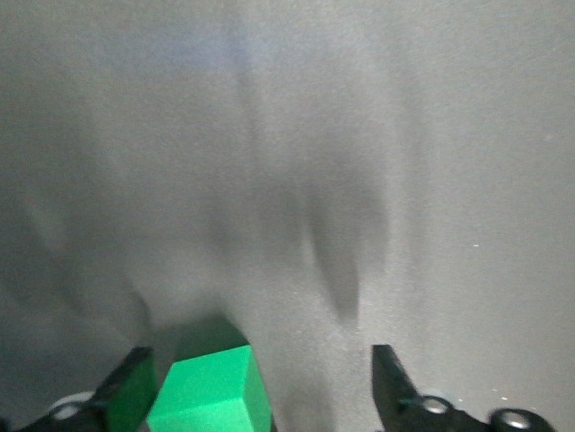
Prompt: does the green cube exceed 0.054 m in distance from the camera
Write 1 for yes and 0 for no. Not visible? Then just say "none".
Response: 1

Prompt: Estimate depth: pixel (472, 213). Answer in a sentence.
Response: The camera's distance to pixel (472, 213) comes out to 0.157 m.

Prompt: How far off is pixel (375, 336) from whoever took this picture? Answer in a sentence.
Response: The distance from the camera to pixel (375, 336) is 0.167 m.

